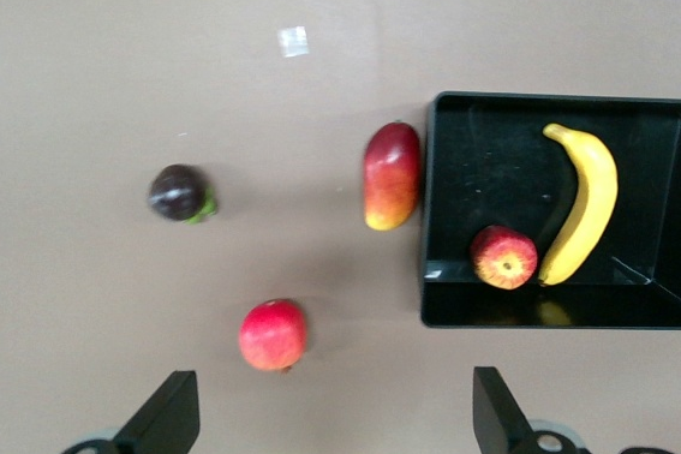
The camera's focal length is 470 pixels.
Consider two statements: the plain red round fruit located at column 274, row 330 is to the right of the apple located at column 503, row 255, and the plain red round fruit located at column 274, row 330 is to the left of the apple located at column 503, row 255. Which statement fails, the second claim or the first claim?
the first claim

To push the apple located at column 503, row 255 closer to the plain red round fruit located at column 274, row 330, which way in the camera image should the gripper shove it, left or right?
left

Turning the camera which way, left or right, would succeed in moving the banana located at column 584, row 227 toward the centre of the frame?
right

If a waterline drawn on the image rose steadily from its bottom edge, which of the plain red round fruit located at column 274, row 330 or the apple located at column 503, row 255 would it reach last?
the apple

